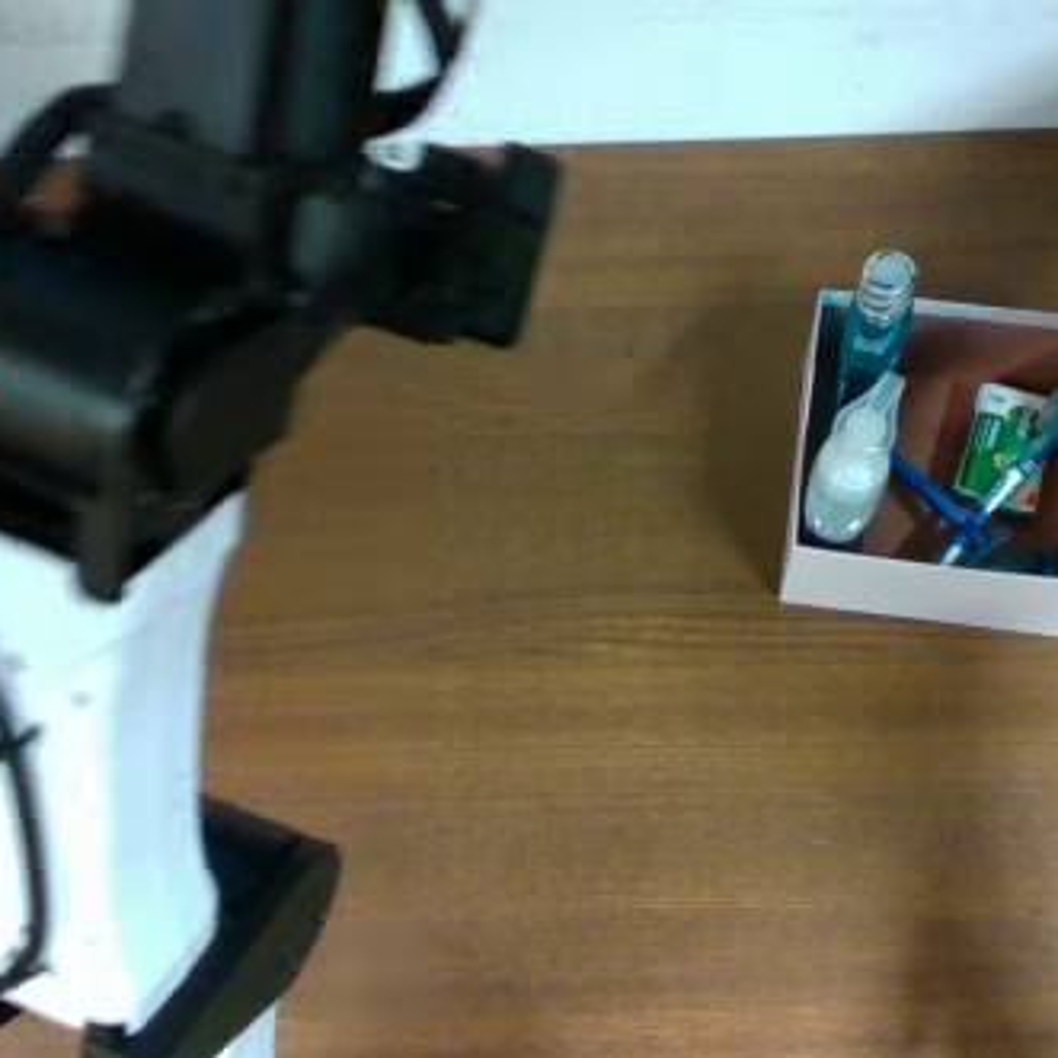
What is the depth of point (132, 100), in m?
0.352
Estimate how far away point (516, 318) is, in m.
0.514
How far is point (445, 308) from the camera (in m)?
0.493
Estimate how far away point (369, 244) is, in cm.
43.1
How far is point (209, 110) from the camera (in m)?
0.347
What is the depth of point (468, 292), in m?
0.490
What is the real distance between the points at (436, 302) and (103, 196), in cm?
14.4
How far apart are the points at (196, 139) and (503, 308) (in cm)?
17.2
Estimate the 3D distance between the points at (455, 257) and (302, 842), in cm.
21.2
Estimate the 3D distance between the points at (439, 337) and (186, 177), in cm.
14.9
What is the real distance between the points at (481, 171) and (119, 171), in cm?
13.9
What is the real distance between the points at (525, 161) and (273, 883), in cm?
26.3
